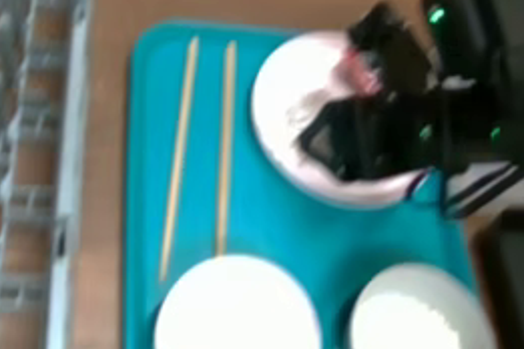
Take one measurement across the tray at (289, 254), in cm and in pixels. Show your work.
True size ≈ 30.4 cm
Edges: (124, 256), (466, 253)
Size in pixels = √((466 − 124)² + (256 − 253)²) = 342 px
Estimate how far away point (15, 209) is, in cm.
50.7
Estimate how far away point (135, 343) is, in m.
0.487
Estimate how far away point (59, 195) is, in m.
0.428
